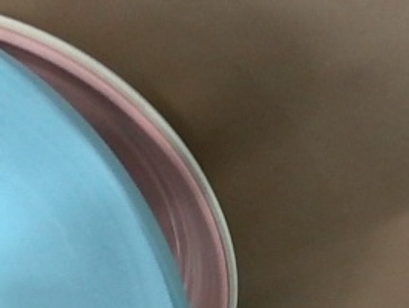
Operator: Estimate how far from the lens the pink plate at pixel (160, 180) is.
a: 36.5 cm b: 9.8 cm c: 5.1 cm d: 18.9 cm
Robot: d: 18.9 cm
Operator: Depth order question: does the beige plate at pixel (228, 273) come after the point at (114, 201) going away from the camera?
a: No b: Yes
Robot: b: Yes
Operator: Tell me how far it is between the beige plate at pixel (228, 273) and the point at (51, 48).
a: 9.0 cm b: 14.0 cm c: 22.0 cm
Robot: a: 9.0 cm
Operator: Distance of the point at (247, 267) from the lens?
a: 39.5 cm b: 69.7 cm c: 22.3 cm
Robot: c: 22.3 cm
